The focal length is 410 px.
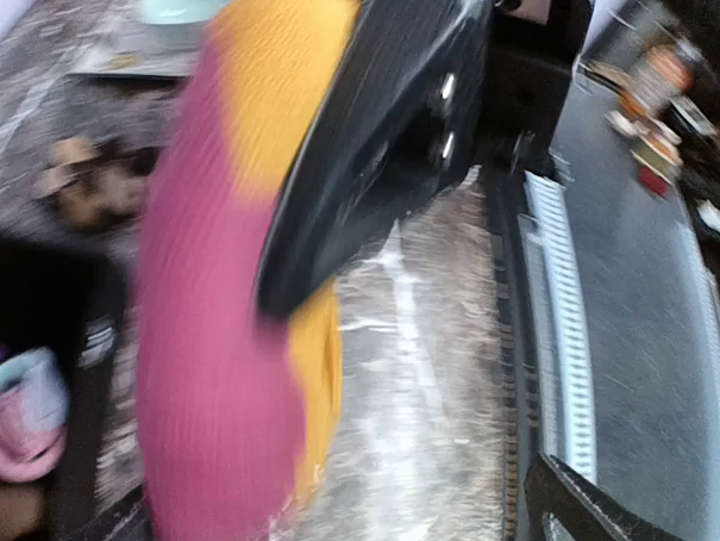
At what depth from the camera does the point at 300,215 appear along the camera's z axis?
67 millimetres

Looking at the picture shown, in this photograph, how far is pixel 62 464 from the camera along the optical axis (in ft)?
0.622

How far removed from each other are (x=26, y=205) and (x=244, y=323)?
15.94 inches

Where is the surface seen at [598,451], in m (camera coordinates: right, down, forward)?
(0.263, 0.198, 0.368)

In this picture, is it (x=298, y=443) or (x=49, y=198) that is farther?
(x=49, y=198)

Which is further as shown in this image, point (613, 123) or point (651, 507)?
point (613, 123)

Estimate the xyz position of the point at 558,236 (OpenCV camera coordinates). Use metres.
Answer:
(0.248, -0.042, 0.468)

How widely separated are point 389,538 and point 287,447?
29.1cm

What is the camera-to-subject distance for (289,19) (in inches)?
2.47

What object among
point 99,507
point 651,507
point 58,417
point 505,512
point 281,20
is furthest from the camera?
point 651,507

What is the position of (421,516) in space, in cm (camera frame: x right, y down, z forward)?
(5.4, 21.1, 30.6)

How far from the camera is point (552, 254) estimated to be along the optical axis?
0.452 meters

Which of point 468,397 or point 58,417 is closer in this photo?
point 58,417

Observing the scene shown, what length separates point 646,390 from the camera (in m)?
0.418

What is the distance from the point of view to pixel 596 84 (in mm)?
676

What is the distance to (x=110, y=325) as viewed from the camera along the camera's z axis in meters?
0.262

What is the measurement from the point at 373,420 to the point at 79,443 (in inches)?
9.14

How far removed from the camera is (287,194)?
0.067 m

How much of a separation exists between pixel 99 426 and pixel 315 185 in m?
0.296

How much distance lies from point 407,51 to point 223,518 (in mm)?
93

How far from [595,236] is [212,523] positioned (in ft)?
1.828

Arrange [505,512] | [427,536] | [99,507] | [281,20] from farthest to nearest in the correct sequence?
1. [505,512]
2. [427,536]
3. [99,507]
4. [281,20]

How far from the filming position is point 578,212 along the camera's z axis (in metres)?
0.497
